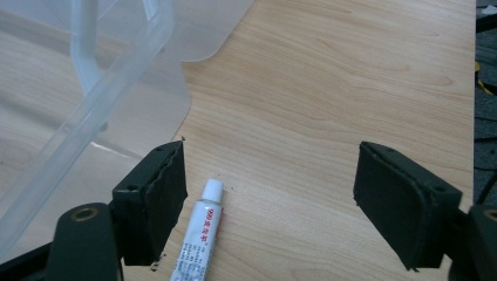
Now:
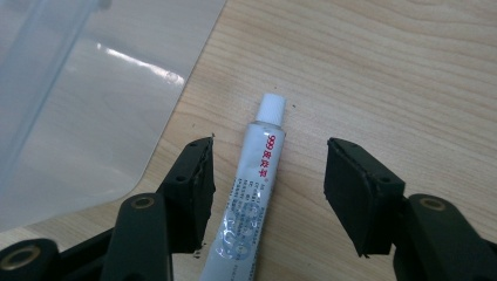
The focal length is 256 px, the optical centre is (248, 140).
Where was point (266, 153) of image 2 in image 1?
[206, 223]
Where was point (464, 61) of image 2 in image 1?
[347, 156]
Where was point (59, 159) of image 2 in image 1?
[36, 234]
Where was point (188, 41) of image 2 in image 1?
[157, 142]
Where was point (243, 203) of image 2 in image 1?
[187, 264]
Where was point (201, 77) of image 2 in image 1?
hidden
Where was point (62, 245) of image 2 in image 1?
out of view
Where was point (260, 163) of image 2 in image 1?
[202, 230]
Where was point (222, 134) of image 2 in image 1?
hidden
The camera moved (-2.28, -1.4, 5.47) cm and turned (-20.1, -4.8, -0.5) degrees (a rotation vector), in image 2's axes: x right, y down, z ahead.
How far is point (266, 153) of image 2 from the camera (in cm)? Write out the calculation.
Match in image 1: (206, 223)
Lens distortion: small
Corrected for the turn = (206, 223) rotated by (20.1, 4.8, 0.5) degrees = (229, 130)
Disparity in x = 229 - 266 = -37 px
Pixels from centre = 229 - 248 = -19 px
Depth = (focal length * move right - pixels from centre * move ahead) / disparity = (256 * (-2.28) - (-19) * 5.47) / (-37) = (-583.68 - (-103.93)) / (-37) = -479.75 / (-37) = 13.0 cm
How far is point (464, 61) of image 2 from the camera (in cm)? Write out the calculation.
Match in image 1: (347, 156)
Lens distortion: small
Corrected for the turn = (347, 156) rotated by (20.1, 4.8, 0.5) degrees = (378, 64)
Disparity in x = 378 - 464 = -86 px
Pixels from centre = 378 - 248 = 130 px
Depth = (focal length * move right - pixels from centre * move ahead) / disparity = (256 * (-2.28) - 130 * 5.47) / (-86) = (-583.68 - 711.1) / (-86) = -1294.78 / (-86) = 15.1 cm
